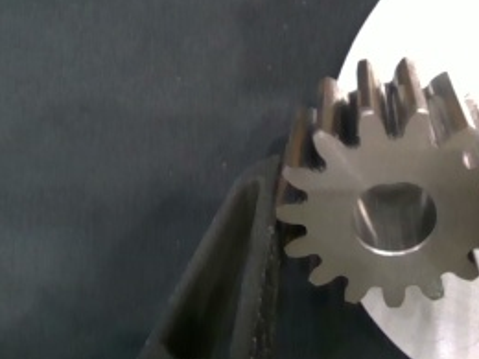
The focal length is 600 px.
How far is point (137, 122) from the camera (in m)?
0.162
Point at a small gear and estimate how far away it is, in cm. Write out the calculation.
Pixel: (380, 236)
Endpoints: (350, 301), (440, 75)
Size in the image = √((440 - 350)² + (301 - 75)²) = 243 px
Actual size ≈ 4.8 cm
Depth = focal length × actual size / size in the image = 600 × 4.8 / 243 = 11.9 cm
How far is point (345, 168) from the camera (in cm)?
9.8
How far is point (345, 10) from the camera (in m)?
0.147
